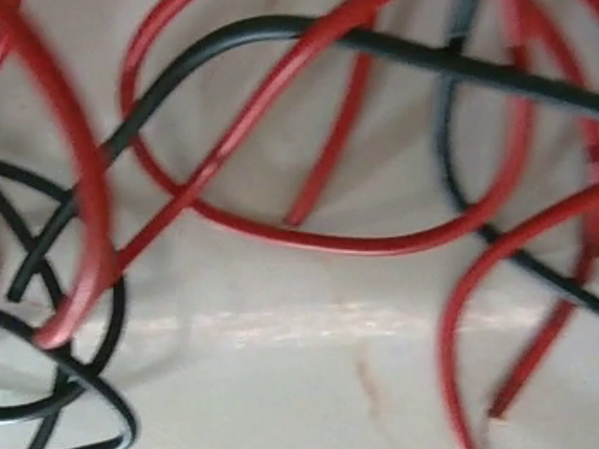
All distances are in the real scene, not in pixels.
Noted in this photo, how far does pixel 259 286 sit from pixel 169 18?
52 mm

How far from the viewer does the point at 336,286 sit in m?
0.132

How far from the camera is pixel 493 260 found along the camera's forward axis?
0.409 feet

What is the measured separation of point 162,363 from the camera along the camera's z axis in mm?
141

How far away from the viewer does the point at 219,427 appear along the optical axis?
0.472 ft

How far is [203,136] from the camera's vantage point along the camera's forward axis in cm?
12.6

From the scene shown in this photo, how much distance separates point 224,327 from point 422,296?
0.130 ft

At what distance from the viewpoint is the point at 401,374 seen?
136 millimetres

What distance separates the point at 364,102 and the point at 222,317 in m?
0.050

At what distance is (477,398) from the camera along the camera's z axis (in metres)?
0.136

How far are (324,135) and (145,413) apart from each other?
72mm

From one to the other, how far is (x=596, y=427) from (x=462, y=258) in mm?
44

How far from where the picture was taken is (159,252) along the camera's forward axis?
0.133 metres

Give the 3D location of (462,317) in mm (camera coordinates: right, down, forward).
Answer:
(31, 18, 132)

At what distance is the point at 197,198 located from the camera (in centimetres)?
12.8

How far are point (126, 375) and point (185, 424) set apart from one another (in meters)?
0.017

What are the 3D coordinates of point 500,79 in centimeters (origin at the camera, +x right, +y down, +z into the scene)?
(2.7, -2.0, 9.9)

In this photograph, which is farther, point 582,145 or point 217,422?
point 217,422

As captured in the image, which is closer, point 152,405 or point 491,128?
point 491,128

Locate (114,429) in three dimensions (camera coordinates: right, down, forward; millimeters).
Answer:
(-42, 46, 147)
